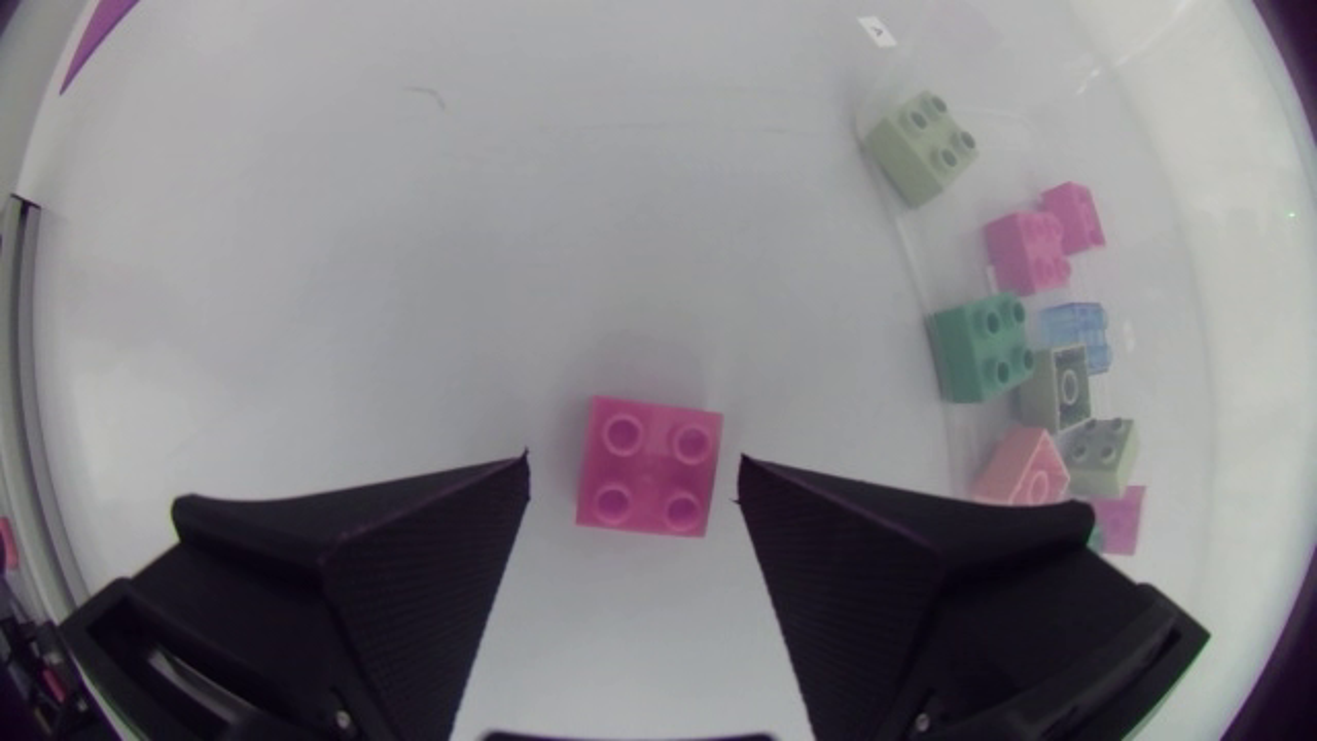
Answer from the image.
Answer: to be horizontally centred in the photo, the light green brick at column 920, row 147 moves left.
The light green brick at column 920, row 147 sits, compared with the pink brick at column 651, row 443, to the right in the photo.
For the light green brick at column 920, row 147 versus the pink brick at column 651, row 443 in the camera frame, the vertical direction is up.
